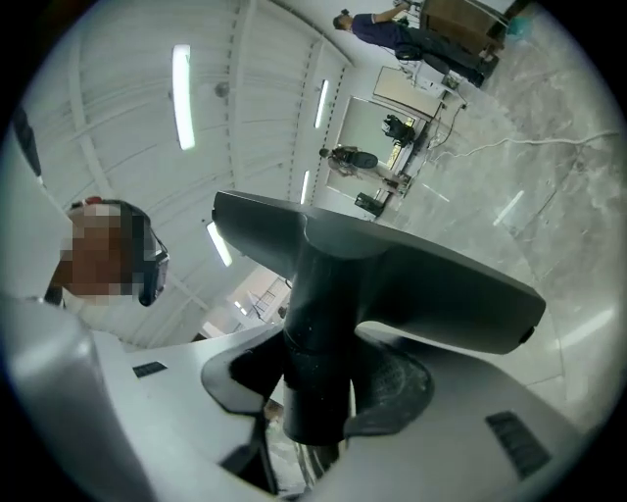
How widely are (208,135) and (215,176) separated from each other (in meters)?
0.676

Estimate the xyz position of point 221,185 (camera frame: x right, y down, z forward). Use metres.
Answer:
(-1.707, -1.182, 2.229)

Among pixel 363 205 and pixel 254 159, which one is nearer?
pixel 254 159

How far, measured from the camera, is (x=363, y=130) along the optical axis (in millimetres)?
3538

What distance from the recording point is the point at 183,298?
2.379 meters

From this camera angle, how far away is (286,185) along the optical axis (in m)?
3.970

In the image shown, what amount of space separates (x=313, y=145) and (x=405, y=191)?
10.041 ft

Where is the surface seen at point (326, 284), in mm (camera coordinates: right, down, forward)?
(4, 15, 66)

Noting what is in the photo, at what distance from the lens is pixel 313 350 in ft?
0.238

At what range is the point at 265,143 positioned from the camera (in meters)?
2.511

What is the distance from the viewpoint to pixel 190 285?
2.503 metres

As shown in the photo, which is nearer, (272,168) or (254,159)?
(254,159)

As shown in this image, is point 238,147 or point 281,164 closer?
point 238,147

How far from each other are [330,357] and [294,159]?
442.2cm

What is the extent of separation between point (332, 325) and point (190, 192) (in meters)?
2.767

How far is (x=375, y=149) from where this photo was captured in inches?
148.51

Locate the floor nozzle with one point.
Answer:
(393, 285)

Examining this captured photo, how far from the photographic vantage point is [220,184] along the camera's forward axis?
219.9 centimetres
